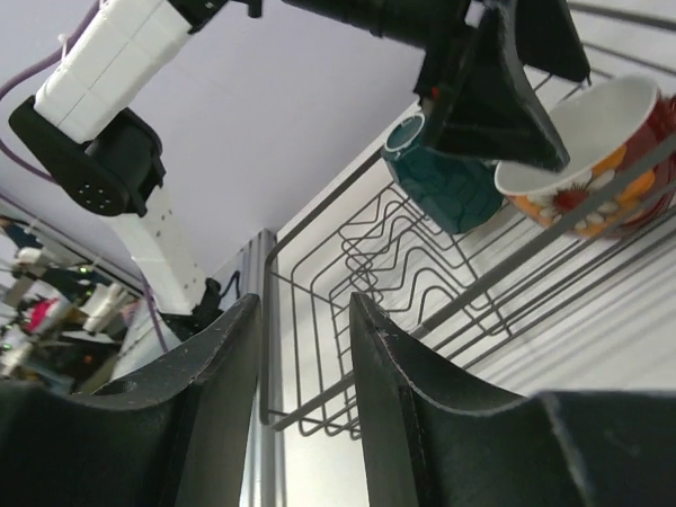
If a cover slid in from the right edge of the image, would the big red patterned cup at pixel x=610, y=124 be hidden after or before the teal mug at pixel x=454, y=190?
before
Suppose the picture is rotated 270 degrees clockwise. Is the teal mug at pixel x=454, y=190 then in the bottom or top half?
top
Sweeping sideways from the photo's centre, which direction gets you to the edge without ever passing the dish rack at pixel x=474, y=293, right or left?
left
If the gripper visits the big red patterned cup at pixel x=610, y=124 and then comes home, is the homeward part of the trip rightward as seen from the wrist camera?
no
